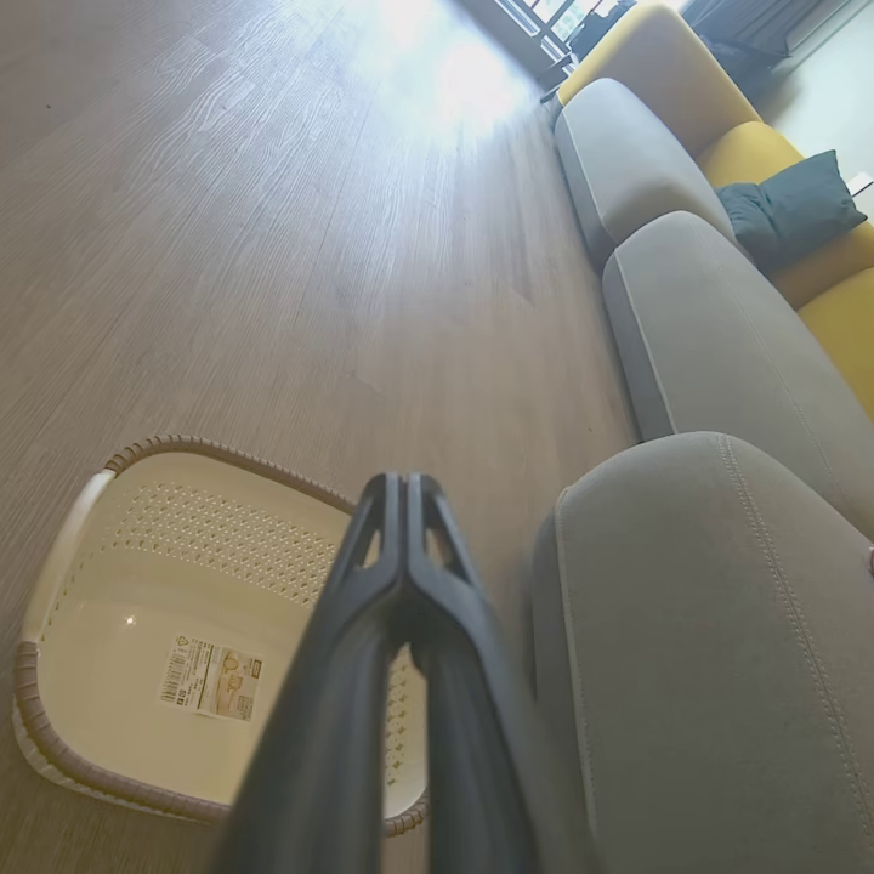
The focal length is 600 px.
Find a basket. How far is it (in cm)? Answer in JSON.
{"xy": [188, 562], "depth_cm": 52.1}
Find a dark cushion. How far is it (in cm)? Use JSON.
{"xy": [793, 210], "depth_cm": 186.7}
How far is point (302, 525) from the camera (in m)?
0.508
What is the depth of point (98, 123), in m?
0.800
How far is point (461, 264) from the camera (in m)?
1.286
